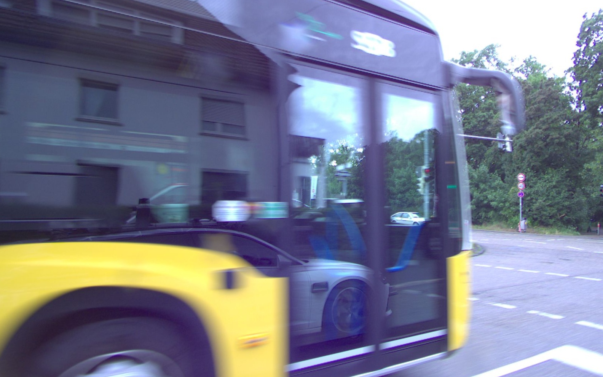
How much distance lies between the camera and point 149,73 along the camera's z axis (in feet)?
6.42

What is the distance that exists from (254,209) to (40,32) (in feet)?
4.07

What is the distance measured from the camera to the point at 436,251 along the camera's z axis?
2732 mm

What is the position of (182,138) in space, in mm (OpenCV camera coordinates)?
(-1180, -480, 3855)

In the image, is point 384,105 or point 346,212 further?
point 384,105

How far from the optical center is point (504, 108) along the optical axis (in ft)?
9.70

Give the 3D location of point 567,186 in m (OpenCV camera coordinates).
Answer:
(26.16, -0.18, 35.38)

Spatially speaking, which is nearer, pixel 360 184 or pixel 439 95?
pixel 360 184

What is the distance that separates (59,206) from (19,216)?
0.53ft

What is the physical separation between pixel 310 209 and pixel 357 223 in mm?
666

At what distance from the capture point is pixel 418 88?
9.49 ft

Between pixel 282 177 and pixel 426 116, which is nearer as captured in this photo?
pixel 426 116

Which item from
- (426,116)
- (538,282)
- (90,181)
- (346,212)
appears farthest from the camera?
(538,282)

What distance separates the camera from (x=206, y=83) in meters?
2.13

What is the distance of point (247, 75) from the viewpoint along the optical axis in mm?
2161

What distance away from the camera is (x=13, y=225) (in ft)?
5.50

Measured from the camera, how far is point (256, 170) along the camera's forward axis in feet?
7.19

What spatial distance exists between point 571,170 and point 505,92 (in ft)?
123

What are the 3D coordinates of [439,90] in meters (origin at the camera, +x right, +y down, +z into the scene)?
(1.17, -0.80, 3.12)

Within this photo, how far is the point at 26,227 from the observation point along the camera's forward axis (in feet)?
5.19

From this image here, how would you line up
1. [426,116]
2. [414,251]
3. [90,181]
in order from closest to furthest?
[90,181] < [414,251] < [426,116]

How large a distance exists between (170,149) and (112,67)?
2.40 metres

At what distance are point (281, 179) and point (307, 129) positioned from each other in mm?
740
